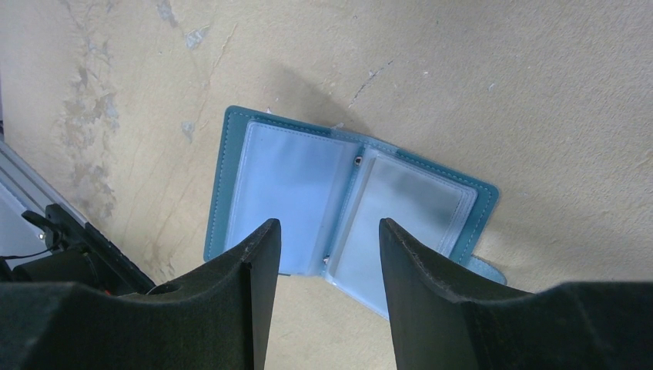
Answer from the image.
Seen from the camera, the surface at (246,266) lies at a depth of 92 mm.
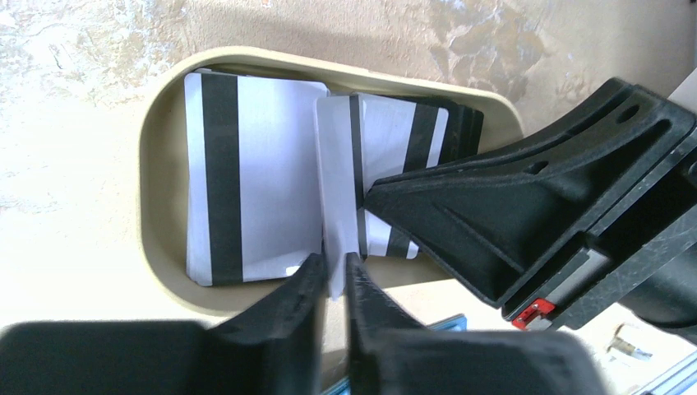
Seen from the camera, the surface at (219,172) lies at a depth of 139 mm.
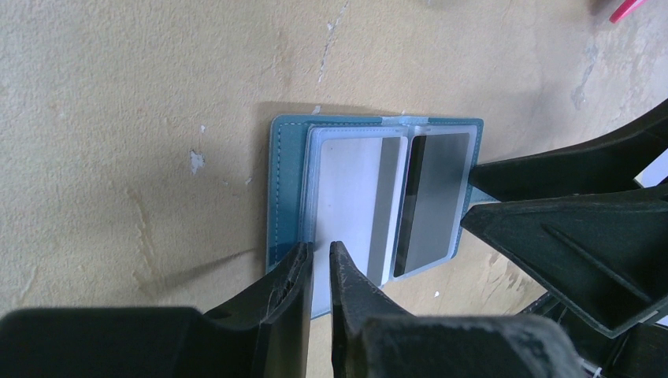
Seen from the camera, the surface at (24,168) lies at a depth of 99 mm.
